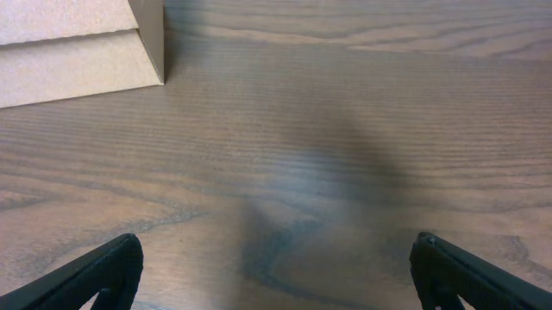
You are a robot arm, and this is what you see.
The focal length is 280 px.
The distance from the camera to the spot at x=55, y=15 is 18.1 cm.
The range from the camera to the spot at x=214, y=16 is 30.4 cm.
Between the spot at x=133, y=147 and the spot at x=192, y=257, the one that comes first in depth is the spot at x=192, y=257.
